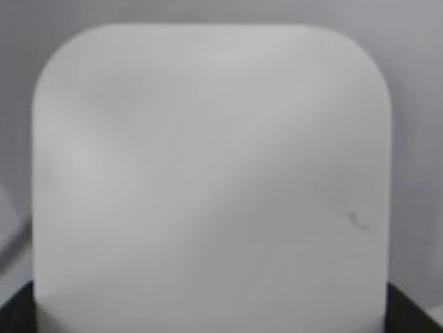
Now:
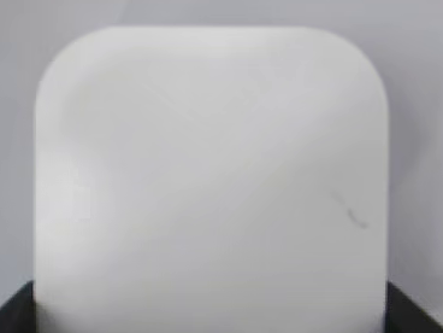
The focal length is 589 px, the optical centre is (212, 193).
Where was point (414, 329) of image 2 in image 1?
on the gripper
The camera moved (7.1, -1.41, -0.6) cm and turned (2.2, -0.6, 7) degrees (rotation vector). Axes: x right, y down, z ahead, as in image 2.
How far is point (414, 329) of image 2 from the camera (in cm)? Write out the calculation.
Match in image 1: it moves with the camera, so can't triangulate
Estimated depth ≈ 9.5 cm
